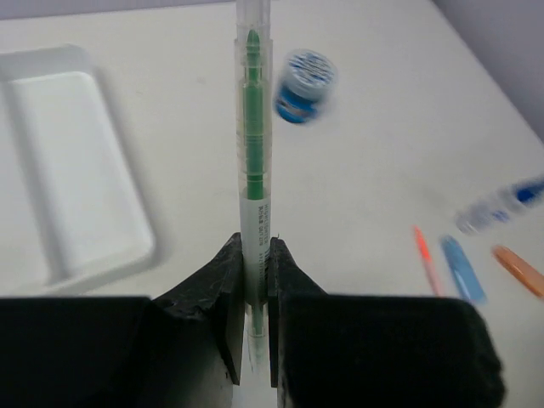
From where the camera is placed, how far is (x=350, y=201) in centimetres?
42.6

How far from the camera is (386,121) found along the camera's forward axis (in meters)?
0.499

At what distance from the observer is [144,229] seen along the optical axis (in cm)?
34.7

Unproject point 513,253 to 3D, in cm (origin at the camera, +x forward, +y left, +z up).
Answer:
(44.2, -32.4, -6.2)

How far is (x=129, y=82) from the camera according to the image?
420mm

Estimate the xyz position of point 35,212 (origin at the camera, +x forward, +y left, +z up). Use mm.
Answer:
(326, 234, -6)

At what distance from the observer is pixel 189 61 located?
458 millimetres

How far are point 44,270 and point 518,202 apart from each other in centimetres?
50.1

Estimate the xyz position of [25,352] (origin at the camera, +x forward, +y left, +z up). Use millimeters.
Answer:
(31, 23, -14)

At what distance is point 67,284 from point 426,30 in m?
0.700

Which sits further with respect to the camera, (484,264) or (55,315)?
(484,264)

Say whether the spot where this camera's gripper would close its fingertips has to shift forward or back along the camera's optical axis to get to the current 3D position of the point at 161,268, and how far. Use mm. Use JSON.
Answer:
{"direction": "forward", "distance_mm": 189}

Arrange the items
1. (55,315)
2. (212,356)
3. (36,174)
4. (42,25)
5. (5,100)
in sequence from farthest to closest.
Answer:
1. (42,25)
2. (5,100)
3. (36,174)
4. (212,356)
5. (55,315)

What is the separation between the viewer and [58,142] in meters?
0.363

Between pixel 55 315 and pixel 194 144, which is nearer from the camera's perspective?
pixel 55 315

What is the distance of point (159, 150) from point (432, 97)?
1.447 feet

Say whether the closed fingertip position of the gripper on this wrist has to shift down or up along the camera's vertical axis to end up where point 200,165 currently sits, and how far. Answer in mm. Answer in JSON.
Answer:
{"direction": "up", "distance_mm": 66}

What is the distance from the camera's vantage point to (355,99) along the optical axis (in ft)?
1.648

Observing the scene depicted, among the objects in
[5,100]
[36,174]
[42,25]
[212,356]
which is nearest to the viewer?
[212,356]

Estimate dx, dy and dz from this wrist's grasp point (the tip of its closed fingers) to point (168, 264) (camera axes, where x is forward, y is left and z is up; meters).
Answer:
(0.193, 0.100, -0.043)

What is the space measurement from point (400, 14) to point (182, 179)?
537 mm

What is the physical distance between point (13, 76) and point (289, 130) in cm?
32.9

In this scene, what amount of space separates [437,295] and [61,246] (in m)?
0.417

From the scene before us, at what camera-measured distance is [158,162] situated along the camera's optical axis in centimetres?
38.5

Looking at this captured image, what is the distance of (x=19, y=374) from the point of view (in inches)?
1.16

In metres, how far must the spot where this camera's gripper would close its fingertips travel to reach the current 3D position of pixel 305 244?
0.244

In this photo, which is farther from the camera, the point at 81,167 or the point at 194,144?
the point at 194,144
